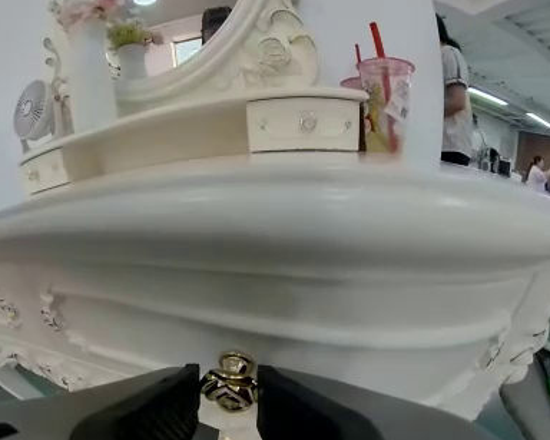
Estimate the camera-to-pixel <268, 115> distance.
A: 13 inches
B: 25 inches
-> A
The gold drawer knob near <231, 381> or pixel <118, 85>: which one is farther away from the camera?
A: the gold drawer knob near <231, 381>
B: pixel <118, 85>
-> B
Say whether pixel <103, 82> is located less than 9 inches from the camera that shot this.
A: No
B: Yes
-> A
